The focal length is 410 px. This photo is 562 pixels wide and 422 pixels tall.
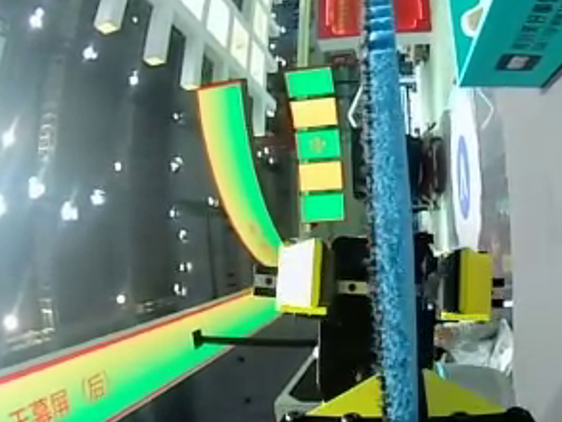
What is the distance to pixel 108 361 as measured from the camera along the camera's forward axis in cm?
543.7

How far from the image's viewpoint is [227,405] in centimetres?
755.7

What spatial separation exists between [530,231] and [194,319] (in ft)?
24.820

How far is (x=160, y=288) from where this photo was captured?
7240 mm

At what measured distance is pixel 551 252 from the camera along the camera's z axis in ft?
1.733

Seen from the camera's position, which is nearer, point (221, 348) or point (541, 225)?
point (541, 225)

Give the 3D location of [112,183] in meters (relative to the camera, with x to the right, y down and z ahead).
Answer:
(-2.852, -0.463, 6.372)

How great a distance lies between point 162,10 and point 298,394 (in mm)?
6928

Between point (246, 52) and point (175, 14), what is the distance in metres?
2.005

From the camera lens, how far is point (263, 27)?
8.767 metres

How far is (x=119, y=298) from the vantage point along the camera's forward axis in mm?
6353

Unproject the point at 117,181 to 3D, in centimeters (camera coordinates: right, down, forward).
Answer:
(-279.1, -49.9, 648.7)

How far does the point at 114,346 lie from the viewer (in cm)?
561.8

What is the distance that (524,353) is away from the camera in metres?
0.669

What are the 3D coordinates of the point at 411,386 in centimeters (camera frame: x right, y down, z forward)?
(2.6, 3.8, 7.9)

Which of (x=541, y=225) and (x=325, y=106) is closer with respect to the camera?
(x=541, y=225)

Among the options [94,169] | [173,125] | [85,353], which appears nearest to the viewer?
[85,353]

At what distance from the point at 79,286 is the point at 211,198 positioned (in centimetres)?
366.9

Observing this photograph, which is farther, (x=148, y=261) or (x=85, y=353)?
(x=148, y=261)

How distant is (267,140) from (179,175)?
6.375 feet

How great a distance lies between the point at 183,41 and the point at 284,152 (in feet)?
10.536

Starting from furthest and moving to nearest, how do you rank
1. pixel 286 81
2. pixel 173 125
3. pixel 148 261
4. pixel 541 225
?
pixel 286 81, pixel 173 125, pixel 148 261, pixel 541 225

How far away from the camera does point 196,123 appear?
8.256 metres
